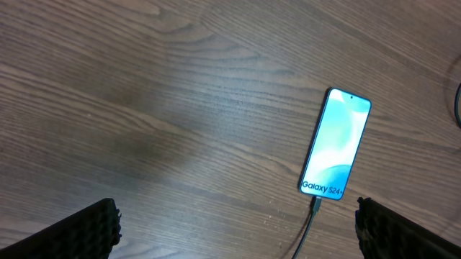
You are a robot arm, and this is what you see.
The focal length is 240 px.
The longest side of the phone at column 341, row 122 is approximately 0.155 meters.
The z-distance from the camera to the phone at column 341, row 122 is 0.337 meters.
